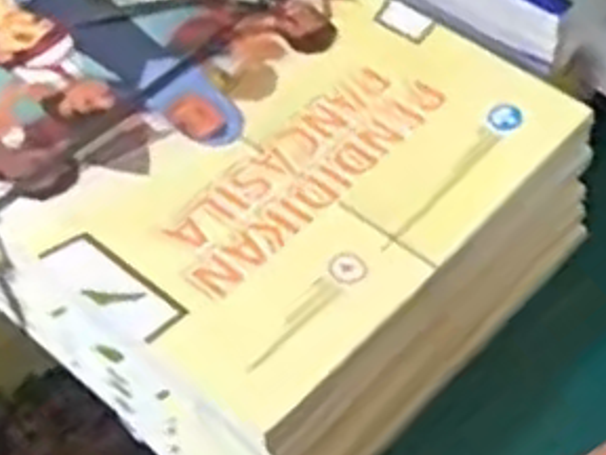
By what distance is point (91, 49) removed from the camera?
0.556m

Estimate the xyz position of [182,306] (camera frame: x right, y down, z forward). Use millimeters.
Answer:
(-46, 30, 478)

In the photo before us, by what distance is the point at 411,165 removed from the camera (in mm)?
516

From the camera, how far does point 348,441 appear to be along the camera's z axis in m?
0.484

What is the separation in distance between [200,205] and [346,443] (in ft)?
0.359

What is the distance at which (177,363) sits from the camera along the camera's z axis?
0.463 meters

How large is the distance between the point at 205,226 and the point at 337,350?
0.077 metres

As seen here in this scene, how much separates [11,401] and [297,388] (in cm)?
72.0

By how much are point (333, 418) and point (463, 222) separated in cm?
9.4

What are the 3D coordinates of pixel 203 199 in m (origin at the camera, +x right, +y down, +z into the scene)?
(-0.040, -0.012, 0.503)

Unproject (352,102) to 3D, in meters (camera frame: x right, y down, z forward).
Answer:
(0.022, -0.055, 0.540)

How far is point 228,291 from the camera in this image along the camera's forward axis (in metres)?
0.479

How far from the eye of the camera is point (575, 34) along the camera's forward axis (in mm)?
559

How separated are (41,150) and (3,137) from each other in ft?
0.063

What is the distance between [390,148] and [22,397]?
0.715 meters

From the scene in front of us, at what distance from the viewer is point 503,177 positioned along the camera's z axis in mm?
512

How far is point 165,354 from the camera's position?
1.530 feet

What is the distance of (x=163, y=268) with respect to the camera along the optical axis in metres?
0.483
